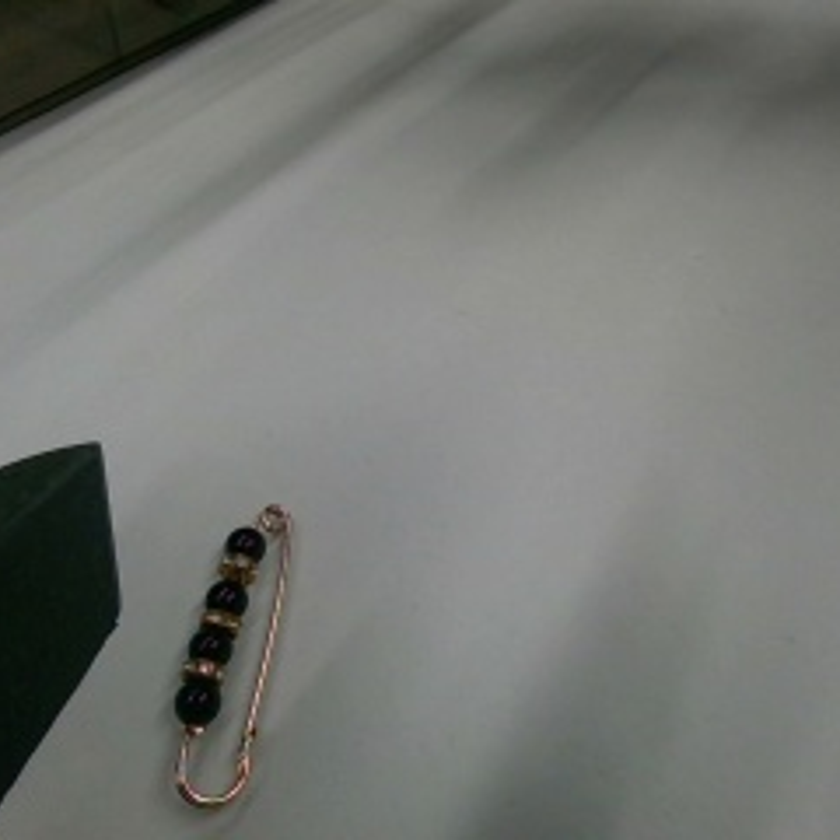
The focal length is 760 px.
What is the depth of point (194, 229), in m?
0.21
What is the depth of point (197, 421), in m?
0.17
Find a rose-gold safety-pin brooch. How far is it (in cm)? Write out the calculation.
Position in the image: (197, 701)
Opposite edges: (189, 646), (268, 662)
Span in the image = √((268 − 189)² + (662 − 646)²) = 81 px
True span ≈ 1.4 cm
Distance from the camera = focal length × true span ÷ span in the image = 760 × 1.4 ÷ 81 = 13.1 cm
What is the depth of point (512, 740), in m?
0.13
